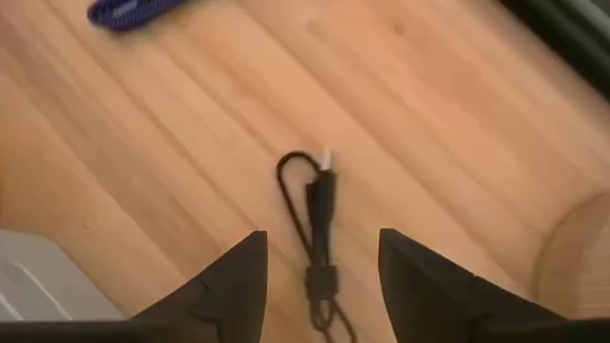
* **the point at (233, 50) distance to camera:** 23.6 centimetres
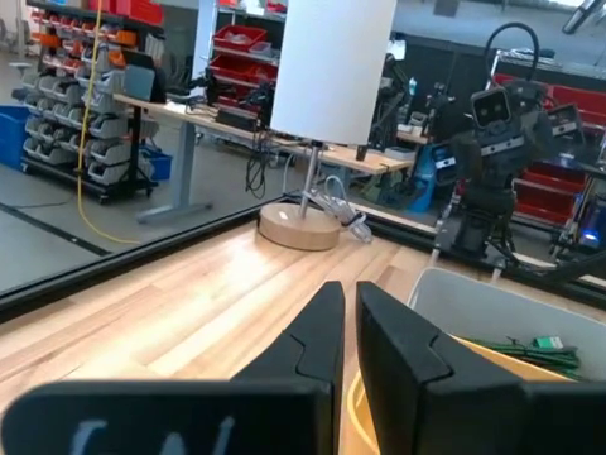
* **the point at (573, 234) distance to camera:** 369.6 centimetres
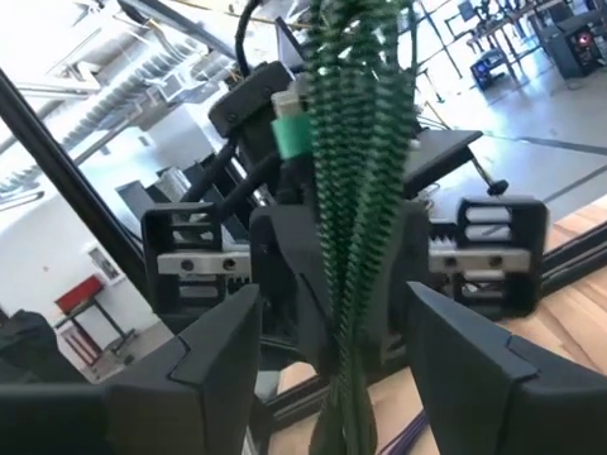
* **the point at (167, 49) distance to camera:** 418.0 centimetres
